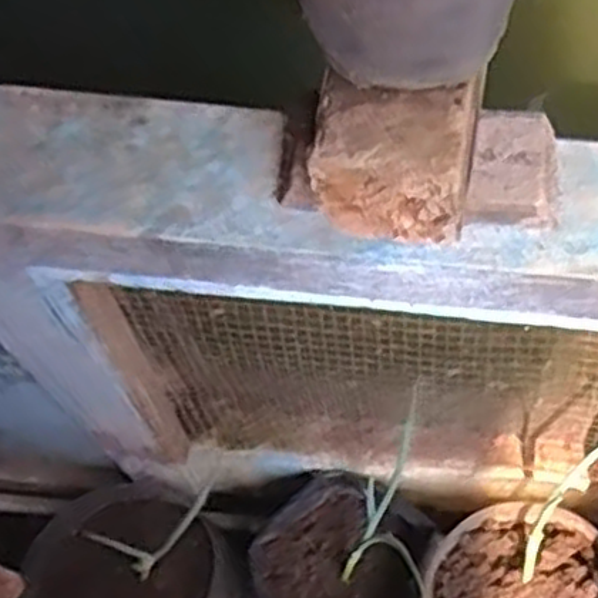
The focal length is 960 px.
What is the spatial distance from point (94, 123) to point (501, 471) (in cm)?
67.7

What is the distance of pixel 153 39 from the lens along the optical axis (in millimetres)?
1357

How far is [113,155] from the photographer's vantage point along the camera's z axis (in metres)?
0.769

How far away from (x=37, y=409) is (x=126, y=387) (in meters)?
0.177

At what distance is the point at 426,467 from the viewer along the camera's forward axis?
1.197 m

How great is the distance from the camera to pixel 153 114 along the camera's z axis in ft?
2.538

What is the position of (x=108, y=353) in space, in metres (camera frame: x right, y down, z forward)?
(-0.184, 0.056, 0.996)

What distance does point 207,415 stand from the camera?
121.3 centimetres

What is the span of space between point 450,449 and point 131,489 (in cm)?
42.0

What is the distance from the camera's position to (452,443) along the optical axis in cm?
117.9

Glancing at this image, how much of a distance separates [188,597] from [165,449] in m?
0.233

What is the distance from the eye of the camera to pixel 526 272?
68.8 centimetres

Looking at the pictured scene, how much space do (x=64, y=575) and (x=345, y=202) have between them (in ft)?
2.786

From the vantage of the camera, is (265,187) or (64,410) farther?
(64,410)

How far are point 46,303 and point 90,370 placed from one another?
179 millimetres

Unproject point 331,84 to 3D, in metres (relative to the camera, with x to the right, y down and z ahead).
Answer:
(0.022, -0.131, 0.604)

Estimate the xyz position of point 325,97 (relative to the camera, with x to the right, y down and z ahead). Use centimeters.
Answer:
(1.8, -12.1, 59.0)

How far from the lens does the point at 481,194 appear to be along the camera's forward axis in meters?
0.662

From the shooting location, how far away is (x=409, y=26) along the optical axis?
51.4 centimetres
